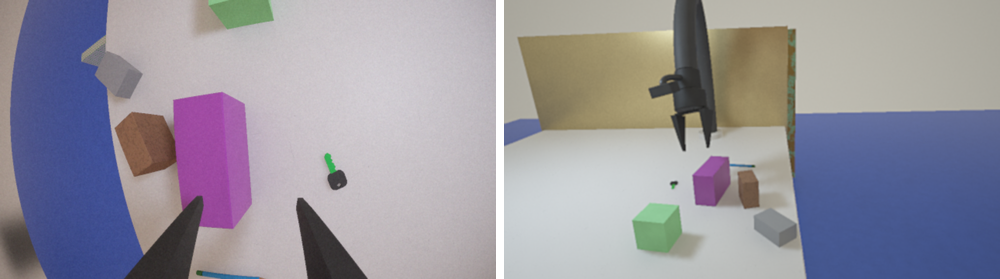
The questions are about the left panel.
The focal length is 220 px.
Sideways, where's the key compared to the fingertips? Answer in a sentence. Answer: For the fingers to line up with the key, the hand should shift 8.8 centimetres right.
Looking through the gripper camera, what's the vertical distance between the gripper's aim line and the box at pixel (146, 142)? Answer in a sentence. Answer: Looking through the wrist camera, the vertical separation between the gripper's forward line and the box at pixel (146, 142) is 1.1 centimetres up.
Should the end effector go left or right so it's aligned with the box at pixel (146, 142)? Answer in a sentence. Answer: To reach the box at pixel (146, 142), the hand has to go left.
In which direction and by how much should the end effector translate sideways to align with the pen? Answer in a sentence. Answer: To be in line with the pen, the fingertips should slide 3.3 centimetres left.
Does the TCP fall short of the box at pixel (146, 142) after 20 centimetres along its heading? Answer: No
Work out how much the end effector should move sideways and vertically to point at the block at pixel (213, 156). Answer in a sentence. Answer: The horizontal and vertical correction to target the block at pixel (213, 156) is 2.9 centimetres left and 1.4 centimetres up.
